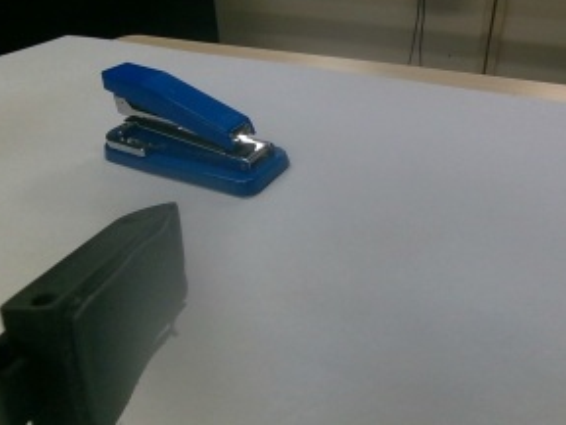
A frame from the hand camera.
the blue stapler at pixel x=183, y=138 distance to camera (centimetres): 28
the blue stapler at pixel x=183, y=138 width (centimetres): 6
